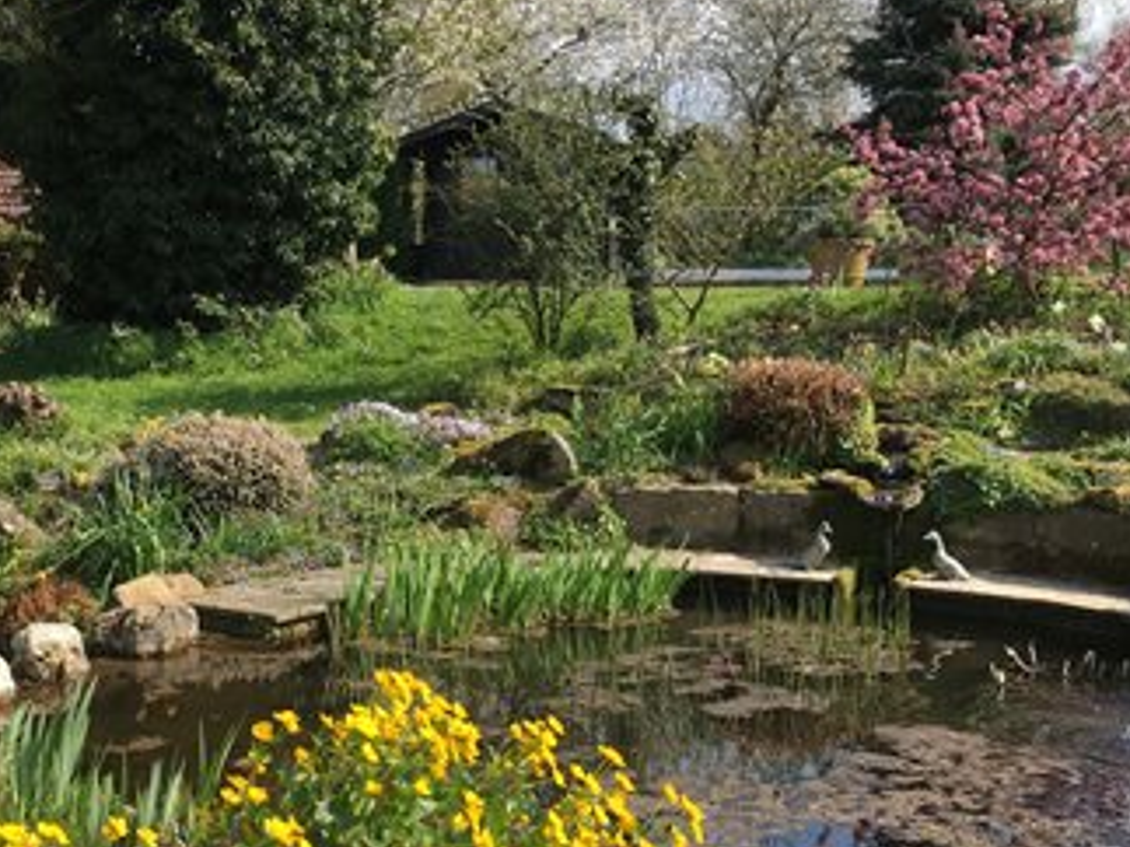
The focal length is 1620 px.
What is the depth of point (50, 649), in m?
6.570
